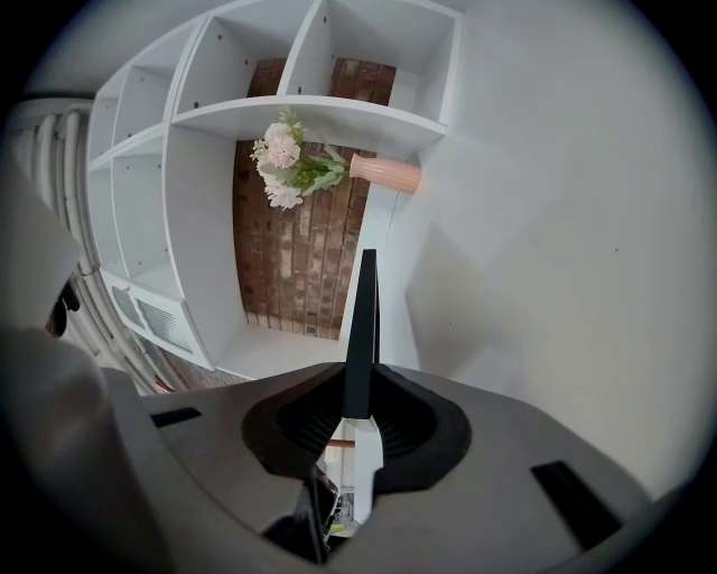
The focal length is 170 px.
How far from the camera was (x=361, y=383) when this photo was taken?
95mm

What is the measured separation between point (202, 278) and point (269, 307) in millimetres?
363

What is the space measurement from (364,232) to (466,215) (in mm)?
363

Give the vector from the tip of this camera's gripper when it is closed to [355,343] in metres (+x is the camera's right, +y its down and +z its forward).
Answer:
(0.004, -0.012, 0.002)

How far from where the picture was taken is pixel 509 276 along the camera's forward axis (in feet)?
0.329

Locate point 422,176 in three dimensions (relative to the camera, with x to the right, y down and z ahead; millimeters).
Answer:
(115, -193, 273)

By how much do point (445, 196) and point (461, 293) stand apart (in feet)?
0.440

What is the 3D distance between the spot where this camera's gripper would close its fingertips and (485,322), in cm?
11.0

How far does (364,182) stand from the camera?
1.634 ft

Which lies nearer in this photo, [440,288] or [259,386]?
[259,386]

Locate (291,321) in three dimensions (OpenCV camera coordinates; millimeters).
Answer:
(-322, 184, 759)

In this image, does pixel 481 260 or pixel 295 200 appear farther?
pixel 295 200

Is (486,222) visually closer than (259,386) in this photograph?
No

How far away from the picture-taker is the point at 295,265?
0.628 metres

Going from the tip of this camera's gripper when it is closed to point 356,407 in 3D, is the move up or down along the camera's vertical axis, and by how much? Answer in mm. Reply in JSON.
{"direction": "down", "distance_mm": 20}

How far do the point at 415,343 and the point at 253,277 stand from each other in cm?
68.3

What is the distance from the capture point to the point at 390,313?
1.177 ft

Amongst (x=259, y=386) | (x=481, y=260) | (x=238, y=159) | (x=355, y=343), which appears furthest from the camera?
(x=238, y=159)

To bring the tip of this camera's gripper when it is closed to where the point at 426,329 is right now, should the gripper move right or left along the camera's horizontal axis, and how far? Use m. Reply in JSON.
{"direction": "right", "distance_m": 0.091}

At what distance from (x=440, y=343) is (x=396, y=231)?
30.8 centimetres

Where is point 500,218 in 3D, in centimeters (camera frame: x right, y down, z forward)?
(11.5, -5.3, 11.2)

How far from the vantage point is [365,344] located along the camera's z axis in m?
0.108

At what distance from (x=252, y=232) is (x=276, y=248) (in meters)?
0.110

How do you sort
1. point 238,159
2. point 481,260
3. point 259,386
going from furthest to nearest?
1. point 238,159
2. point 481,260
3. point 259,386

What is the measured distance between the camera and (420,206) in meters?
0.275

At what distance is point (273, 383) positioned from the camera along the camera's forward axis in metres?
0.068

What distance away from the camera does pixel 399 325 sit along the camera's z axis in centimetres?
29.7
